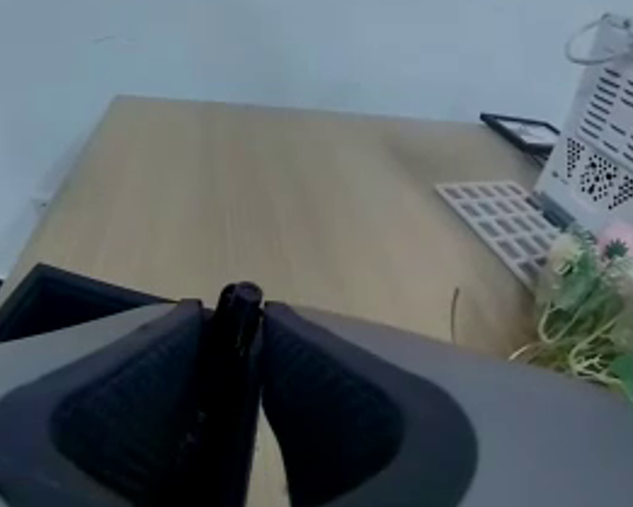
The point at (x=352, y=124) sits 60.6 cm from the camera.
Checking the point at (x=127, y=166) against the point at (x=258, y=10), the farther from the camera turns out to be the point at (x=258, y=10).
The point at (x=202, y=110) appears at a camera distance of 53.9 cm.
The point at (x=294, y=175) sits 44.1 cm from the camera.
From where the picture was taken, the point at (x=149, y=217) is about 32.2 cm away.
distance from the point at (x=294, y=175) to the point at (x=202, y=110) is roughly 22.7 cm
